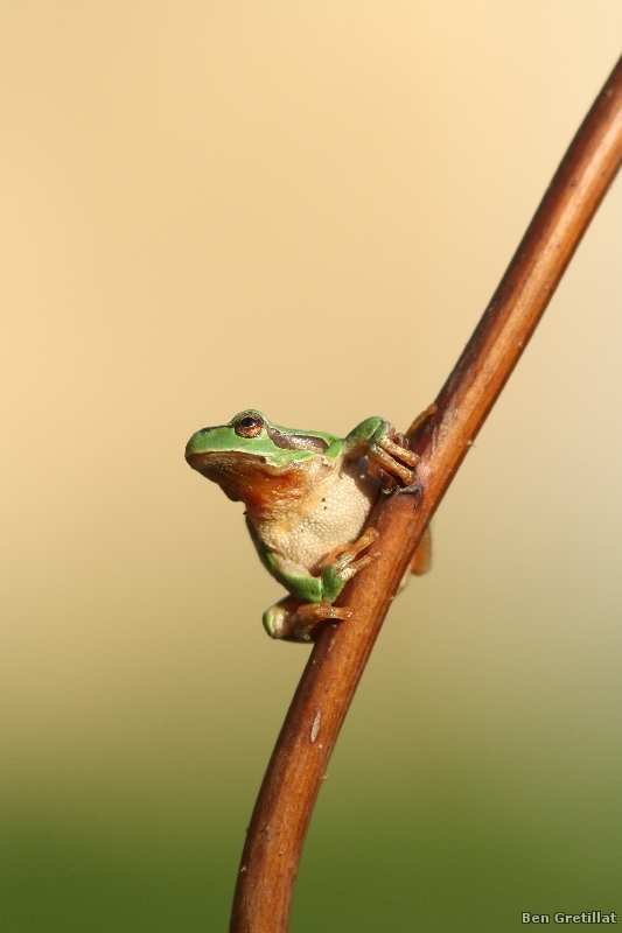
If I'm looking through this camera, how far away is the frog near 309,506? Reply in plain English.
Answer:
The range from the camera to the frog near 309,506 is 7.8 inches.
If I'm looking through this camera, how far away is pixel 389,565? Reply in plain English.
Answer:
The range from the camera to pixel 389,565 is 5.9 inches.
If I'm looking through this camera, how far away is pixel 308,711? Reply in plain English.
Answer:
The range from the camera to pixel 308,711 is 5.9 inches.
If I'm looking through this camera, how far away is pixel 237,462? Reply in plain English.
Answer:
The range from the camera to pixel 237,462 is 7.6 inches.
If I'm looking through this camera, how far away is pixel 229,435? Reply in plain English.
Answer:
The range from the camera to pixel 229,435 is 7.6 inches.
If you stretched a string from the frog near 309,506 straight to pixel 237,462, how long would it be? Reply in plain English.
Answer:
The segment joining the frog near 309,506 and pixel 237,462 has a length of 0.5 inches.
